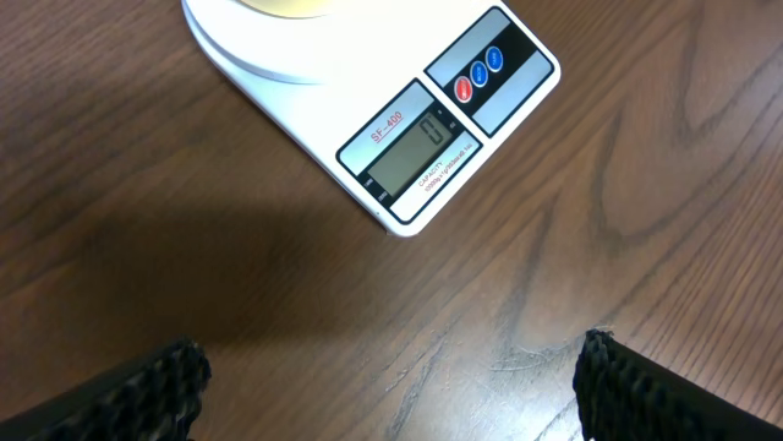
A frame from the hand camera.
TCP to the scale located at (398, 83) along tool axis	16.7 cm.
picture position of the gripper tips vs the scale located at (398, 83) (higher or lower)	Lower.
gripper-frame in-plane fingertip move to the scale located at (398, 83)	Right by 0.3 cm / up by 4.3 cm.
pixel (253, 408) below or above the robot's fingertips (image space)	Below.
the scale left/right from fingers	Right by 0.3 cm.
